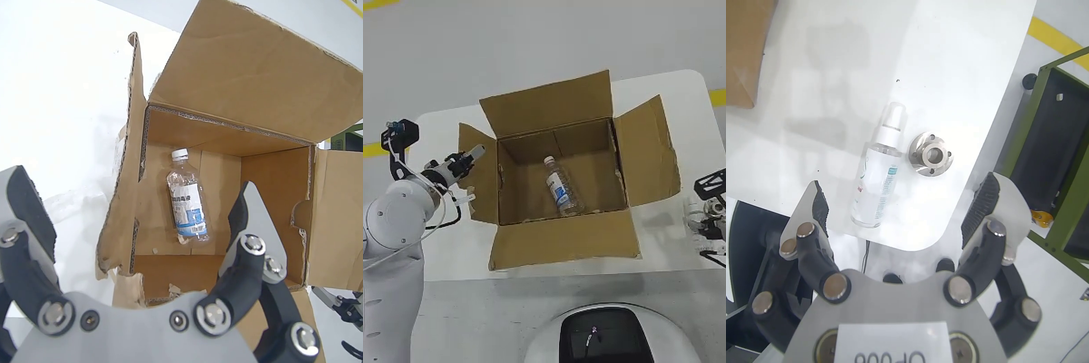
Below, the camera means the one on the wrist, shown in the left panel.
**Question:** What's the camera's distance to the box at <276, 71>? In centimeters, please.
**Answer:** Estimated at 22 cm.

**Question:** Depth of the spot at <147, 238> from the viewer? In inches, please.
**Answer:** 16 in or so.

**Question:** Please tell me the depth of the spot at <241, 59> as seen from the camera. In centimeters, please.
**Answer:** About 20 cm from the camera.

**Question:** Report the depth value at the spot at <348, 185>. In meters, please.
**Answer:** I'd say 0.39 m.

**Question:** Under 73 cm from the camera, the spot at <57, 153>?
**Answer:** yes

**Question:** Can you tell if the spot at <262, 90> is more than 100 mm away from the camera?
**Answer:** yes

